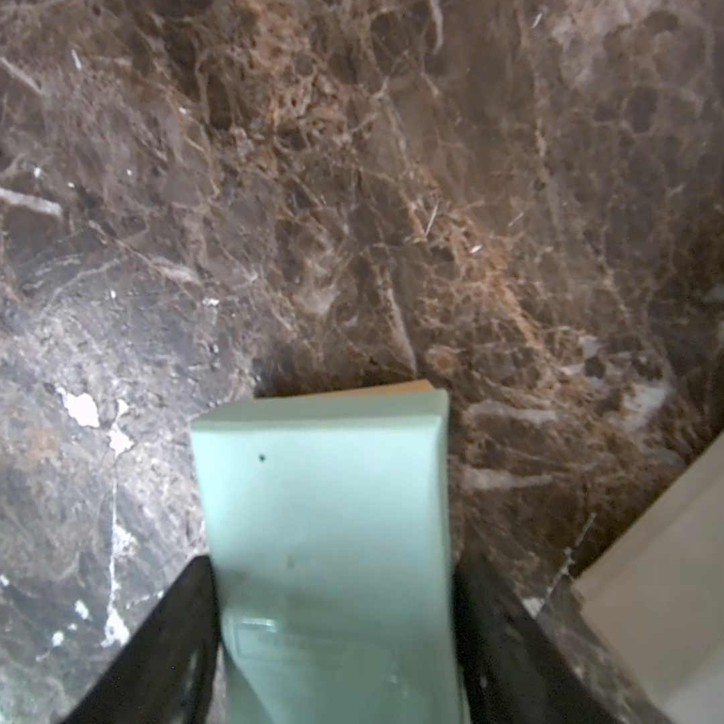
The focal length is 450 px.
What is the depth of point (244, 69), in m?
0.115
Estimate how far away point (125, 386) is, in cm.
12.0
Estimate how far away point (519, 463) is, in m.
0.118
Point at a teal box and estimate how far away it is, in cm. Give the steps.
Position in the image: (321, 477)
Edge pixels: (213, 567), (450, 556)
Apparent size = √((450 − 213)² + (567 − 556)²) = 237 px
True size ≈ 4.4 cm
Depth = focal length × true size / apparent size = 450 × 4.4 / 237 = 8.4 cm
